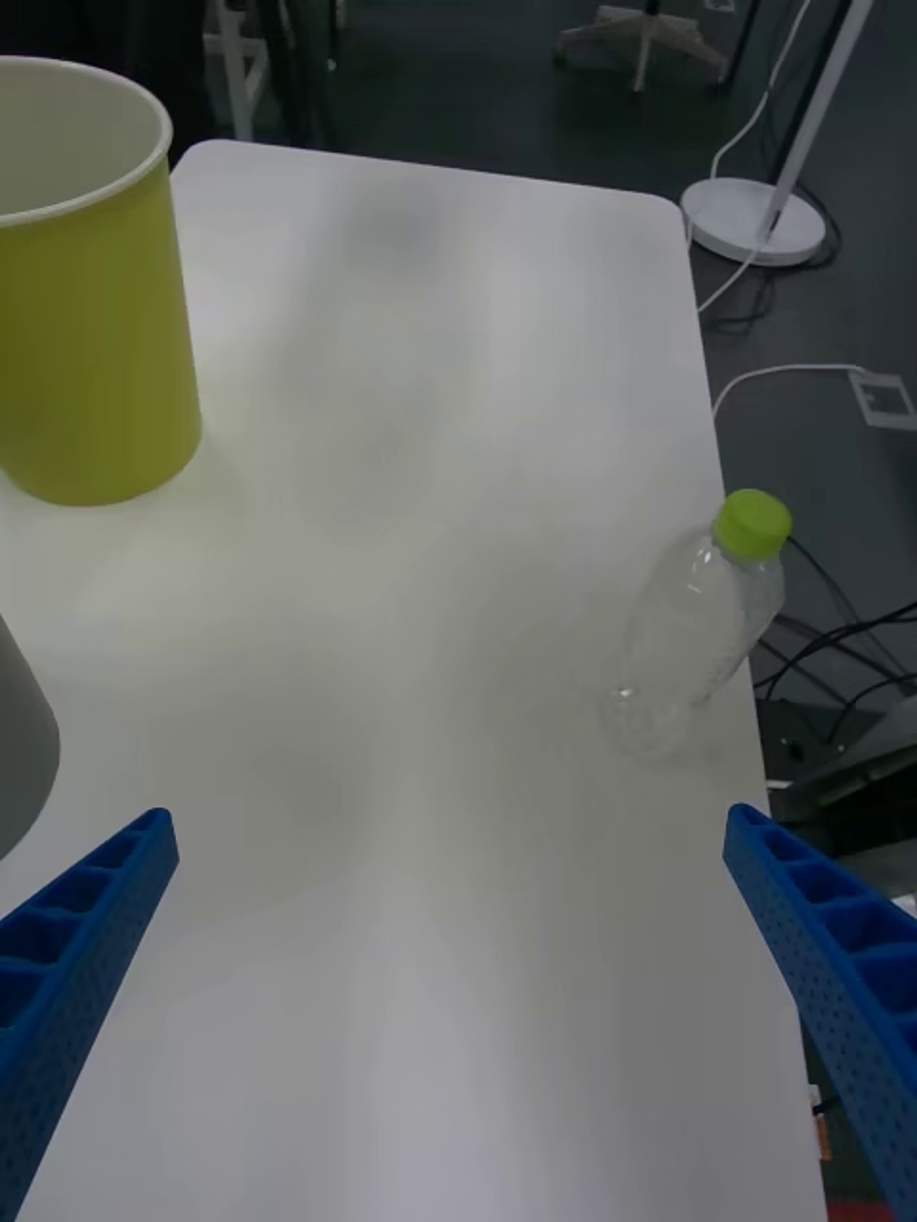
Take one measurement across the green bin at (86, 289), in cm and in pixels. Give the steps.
Actual span ≈ 27.9 cm
Edges: (100, 71), (100, 503)
Span in pixels = 503 − 71 = 432 px
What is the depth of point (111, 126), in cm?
48.7
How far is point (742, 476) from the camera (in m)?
1.701
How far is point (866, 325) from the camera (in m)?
2.075
